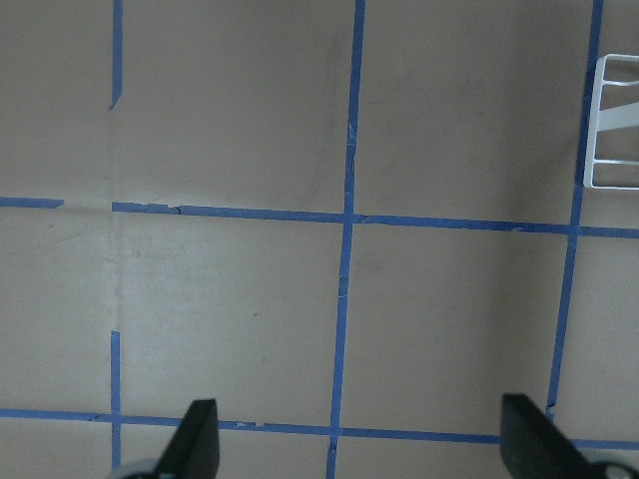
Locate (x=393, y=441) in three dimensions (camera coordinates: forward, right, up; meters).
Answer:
(0.523, 0.083, -0.226)

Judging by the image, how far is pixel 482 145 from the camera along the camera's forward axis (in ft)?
1.560

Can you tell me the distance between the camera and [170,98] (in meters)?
0.472

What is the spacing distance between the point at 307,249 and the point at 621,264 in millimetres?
335

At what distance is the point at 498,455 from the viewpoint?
1.722 feet

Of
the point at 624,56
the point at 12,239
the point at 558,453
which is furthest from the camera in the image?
the point at 12,239

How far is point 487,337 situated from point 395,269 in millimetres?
126

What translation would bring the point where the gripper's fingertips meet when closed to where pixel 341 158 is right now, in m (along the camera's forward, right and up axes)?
(0.318, 0.010, 0.143)

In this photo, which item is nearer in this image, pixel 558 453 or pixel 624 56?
pixel 558 453

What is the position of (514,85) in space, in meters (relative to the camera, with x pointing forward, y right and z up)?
(0.467, 0.196, 0.157)

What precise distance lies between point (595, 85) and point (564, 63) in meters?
0.038

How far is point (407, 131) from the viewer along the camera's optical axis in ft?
1.555

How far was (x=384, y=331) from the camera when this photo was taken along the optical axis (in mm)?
504

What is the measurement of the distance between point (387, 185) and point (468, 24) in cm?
17.6

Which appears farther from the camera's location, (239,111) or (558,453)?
(239,111)

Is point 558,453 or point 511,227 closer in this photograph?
point 558,453

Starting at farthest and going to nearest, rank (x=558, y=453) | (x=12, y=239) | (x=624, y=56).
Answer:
(x=12, y=239) → (x=624, y=56) → (x=558, y=453)

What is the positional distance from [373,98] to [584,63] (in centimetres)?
21.4

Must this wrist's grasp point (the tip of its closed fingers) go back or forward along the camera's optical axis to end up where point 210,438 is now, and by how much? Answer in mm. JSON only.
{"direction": "back", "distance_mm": 24}

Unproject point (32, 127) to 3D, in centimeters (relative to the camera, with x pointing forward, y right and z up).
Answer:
(47.7, -29.8, 11.8)

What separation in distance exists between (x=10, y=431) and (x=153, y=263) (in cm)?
26.0

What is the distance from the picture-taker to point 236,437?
52.3cm

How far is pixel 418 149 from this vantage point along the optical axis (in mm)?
476

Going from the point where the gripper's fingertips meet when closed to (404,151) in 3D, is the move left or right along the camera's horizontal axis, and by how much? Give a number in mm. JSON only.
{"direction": "right", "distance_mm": 74}

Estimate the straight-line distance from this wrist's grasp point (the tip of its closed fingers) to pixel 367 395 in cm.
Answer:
37.5

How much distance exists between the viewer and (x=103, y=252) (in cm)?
49.4

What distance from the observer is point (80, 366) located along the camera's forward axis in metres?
0.512
